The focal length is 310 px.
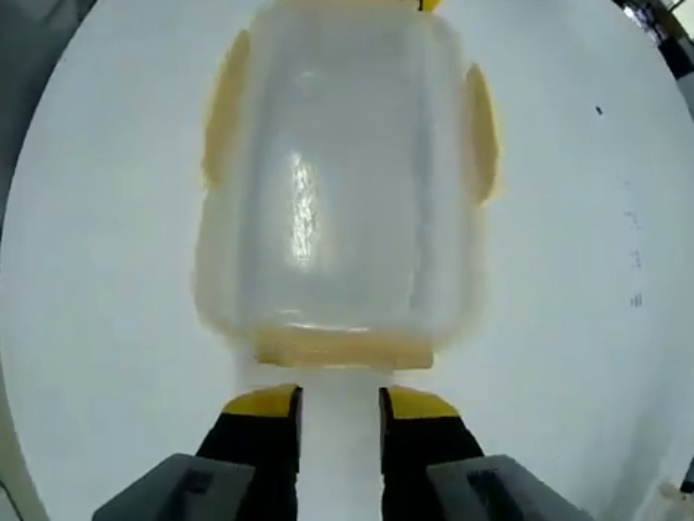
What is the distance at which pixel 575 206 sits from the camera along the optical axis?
0.688 feet

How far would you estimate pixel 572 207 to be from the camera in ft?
0.685

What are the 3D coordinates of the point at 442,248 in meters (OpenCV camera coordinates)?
(0.060, -0.007, 0.188)

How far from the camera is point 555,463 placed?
0.187 meters

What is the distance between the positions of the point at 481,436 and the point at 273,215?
204 millimetres

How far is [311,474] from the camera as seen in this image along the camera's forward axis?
16.2 cm

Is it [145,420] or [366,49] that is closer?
[145,420]

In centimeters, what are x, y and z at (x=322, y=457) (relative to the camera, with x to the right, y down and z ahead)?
(-1.4, 12.2, 16.5)

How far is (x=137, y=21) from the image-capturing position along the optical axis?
17.5cm

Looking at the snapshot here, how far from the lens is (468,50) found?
21.2 cm

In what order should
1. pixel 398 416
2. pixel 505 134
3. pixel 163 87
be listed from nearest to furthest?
pixel 398 416, pixel 163 87, pixel 505 134

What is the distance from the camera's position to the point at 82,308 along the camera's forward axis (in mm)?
151

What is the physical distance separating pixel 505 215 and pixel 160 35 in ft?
1.030

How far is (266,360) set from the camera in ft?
0.546

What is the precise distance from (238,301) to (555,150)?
10.75 inches

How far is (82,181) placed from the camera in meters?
0.158

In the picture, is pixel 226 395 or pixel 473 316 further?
pixel 473 316

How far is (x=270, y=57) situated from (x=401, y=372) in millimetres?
231

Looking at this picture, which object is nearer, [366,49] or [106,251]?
[106,251]

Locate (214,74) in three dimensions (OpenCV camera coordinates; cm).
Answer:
(-9.4, -13.4, 18.0)

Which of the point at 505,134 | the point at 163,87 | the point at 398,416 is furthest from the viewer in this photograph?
the point at 505,134

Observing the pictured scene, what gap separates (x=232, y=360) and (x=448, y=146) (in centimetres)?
19.5

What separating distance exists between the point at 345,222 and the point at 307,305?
0.174 ft
